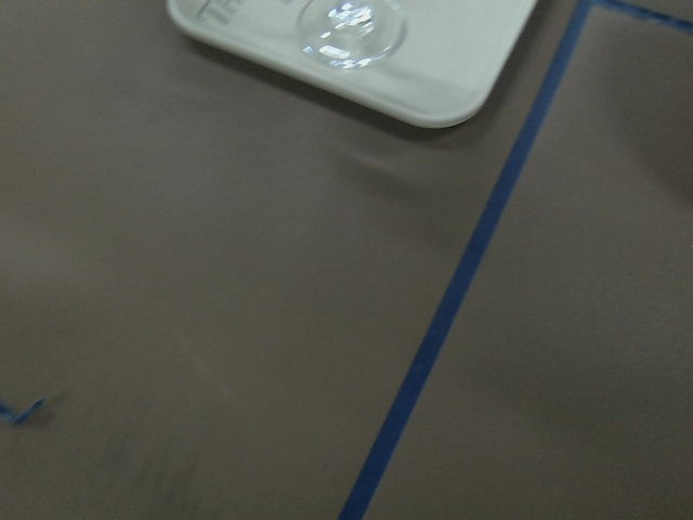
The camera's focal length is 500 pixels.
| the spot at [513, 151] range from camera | 30 centimeters |
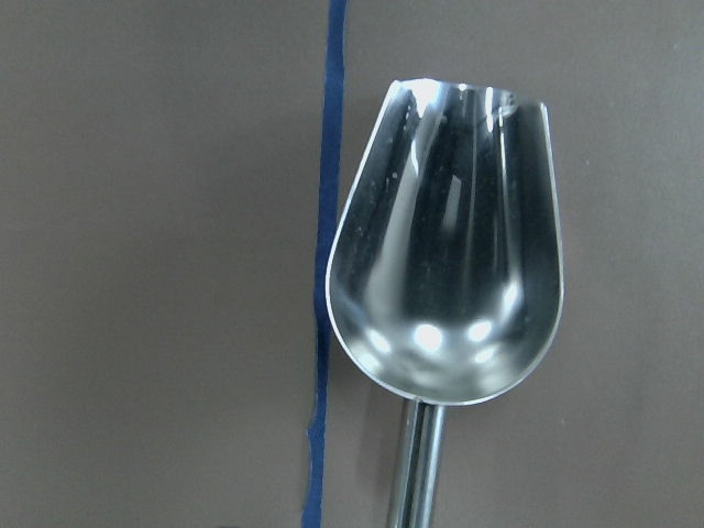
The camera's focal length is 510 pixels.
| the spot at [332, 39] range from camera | 25 centimeters |
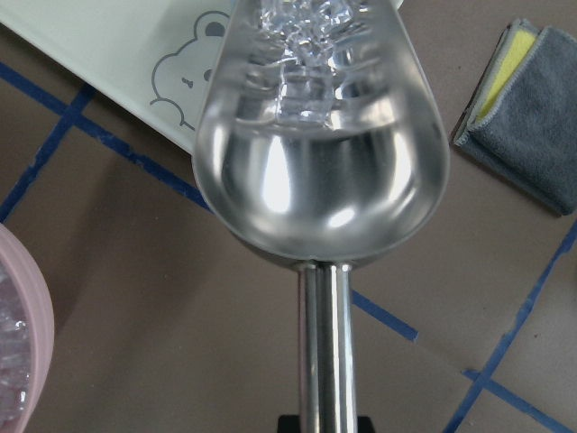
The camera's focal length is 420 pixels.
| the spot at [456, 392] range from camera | 36 centimeters |
